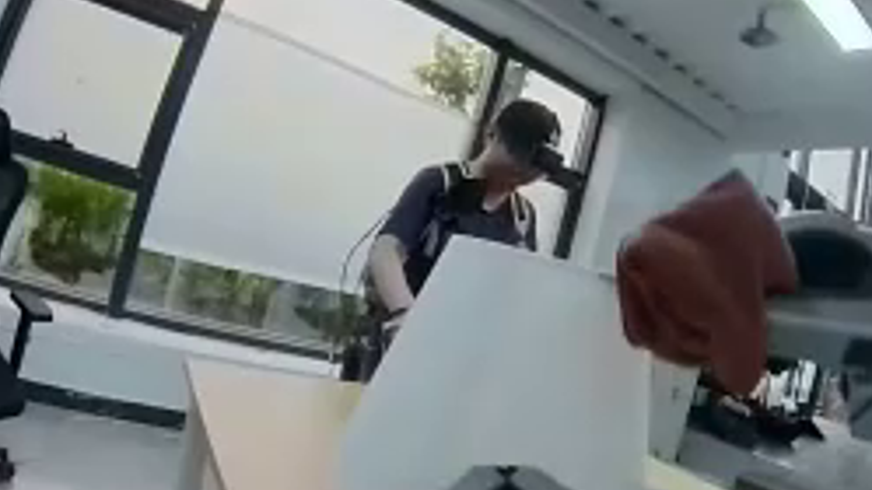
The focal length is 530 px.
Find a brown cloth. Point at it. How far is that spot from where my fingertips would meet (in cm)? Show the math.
Where the fingertips would meet: pixel (532, 448), depth ≈ 11.0 cm
Brown cloth: pixel (698, 274), depth ≈ 21.8 cm
Forward = object depth - fingertip depth = 21.8 - 11.0 = 10.8 cm
Right of the fingertips ≈ 7.9 cm
Down from the fingertips ≈ -2.3 cm
Straight-line distance = sqrt(forward^2 + right^2 + down^2) = sqrt(10.8^2 + 7.9^2 + (-2.3)^2) = 13.6 cm
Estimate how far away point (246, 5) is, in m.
2.53
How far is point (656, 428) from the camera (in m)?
3.26
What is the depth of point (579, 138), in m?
3.75
